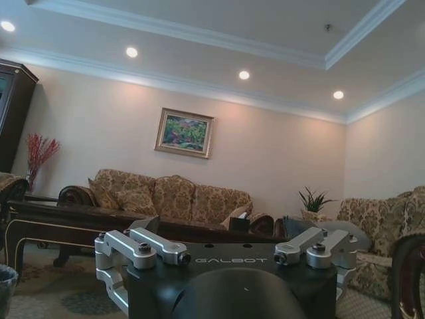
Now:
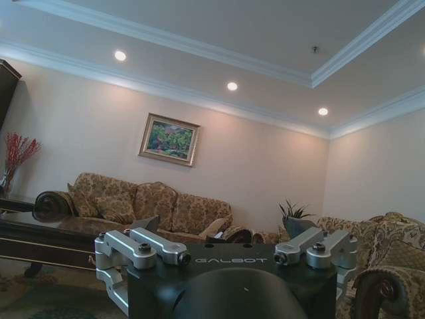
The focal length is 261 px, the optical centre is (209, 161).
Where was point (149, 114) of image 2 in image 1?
[163, 109]
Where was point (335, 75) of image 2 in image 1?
[350, 53]
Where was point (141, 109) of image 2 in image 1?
[155, 104]
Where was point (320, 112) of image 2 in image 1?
[335, 96]
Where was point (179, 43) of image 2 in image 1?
[189, 33]
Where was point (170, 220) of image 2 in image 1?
[189, 211]
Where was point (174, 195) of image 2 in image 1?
[192, 187]
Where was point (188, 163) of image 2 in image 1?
[205, 155]
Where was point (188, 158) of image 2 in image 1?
[204, 150]
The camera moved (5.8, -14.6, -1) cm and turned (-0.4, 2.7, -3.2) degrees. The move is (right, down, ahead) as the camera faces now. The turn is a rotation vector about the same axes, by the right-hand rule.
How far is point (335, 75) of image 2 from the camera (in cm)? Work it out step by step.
Same point in image 1: (350, 53)
Lens distortion: small
With the camera's turn undone = (350, 53) rotated by (0.4, -2.7, 3.2) degrees = (341, 61)
Parallax in y = 61 - 75 = -14 px
Pixels from centre = 61 - 161 = -100 px
Depth = (focal length * move down - pixels from centre * move ahead) / parallax = (261 * (-14.6) - (-100) * (-1)) / (-14) = (-3810.6 - 100) / (-14) = -3910.6 / (-14) = 279.3 cm
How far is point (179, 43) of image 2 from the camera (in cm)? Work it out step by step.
Same point in image 1: (189, 33)
Lens distortion: small
With the camera's turn undone = (189, 33) rotated by (0.4, -2.7, 3.2) degrees = (184, 29)
Parallax in y = 29 - 43 = -14 px
Pixels from centre = 29 - 161 = -132 px
Depth = (focal length * move down - pixels from centre * move ahead) / parallax = (261 * (-14.6) - (-132) * (-1)) / (-14) = (-3810.6 - 132) / (-14) = -3942.6 / (-14) = 281.6 cm
